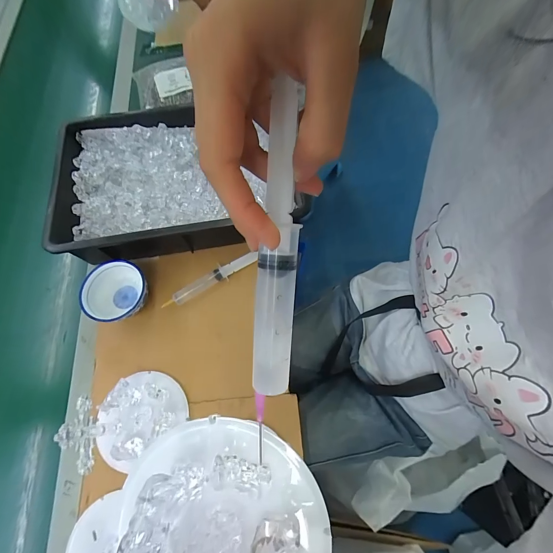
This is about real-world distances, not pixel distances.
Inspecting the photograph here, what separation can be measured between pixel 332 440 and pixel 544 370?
356 millimetres

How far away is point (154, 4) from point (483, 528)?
1780 millimetres

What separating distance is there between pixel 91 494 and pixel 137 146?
572mm

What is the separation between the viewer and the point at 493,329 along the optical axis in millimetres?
274

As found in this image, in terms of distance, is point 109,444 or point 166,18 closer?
point 109,444

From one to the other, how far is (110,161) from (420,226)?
0.552 metres

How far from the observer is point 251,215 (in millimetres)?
126

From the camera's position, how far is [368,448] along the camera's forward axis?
19.66 inches

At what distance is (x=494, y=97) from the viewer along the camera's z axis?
0.217 m

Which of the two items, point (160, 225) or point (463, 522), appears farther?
point (463, 522)

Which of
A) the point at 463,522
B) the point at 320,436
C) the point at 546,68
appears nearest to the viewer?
the point at 546,68

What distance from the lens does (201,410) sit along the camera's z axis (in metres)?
0.431

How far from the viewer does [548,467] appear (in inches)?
9.98

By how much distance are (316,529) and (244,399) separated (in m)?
0.279

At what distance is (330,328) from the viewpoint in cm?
56.8

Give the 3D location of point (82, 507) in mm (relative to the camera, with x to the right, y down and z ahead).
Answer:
(-258, 308, 390)

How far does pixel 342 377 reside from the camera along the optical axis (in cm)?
59.4

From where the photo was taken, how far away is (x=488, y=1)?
0.647 feet

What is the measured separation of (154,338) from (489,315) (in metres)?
0.442

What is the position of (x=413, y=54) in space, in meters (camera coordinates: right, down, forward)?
(0.130, -0.211, 0.278)

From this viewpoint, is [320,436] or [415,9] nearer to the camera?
[415,9]

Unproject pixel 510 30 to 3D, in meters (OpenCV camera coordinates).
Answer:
(0.157, -0.165, 0.196)

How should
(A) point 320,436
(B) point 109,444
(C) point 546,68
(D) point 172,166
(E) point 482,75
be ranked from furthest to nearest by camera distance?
(D) point 172,166
(A) point 320,436
(B) point 109,444
(E) point 482,75
(C) point 546,68
